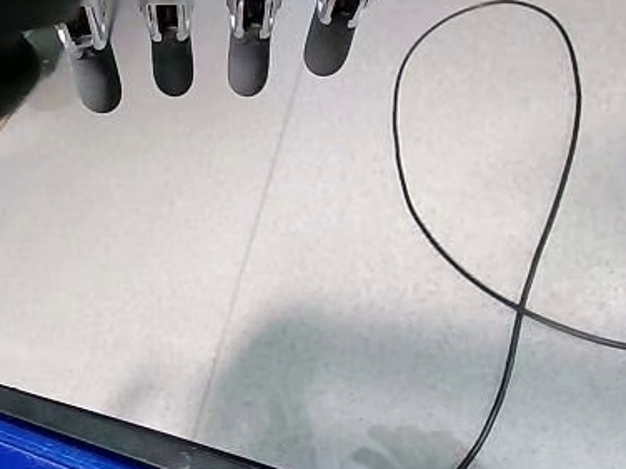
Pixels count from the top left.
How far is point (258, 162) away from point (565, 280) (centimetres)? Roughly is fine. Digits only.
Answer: 44
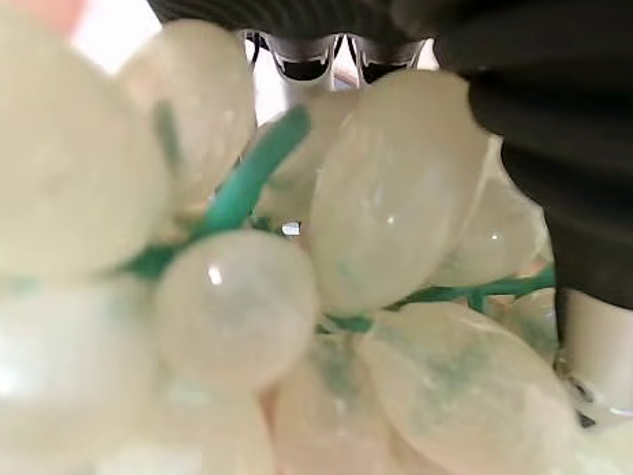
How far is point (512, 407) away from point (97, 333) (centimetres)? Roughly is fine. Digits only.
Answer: 7
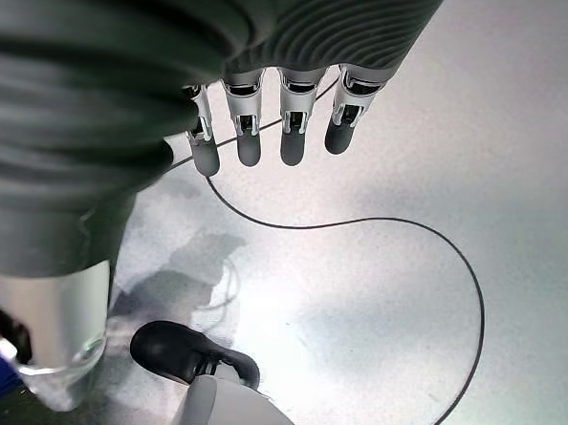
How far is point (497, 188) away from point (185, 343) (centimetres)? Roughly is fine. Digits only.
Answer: 62
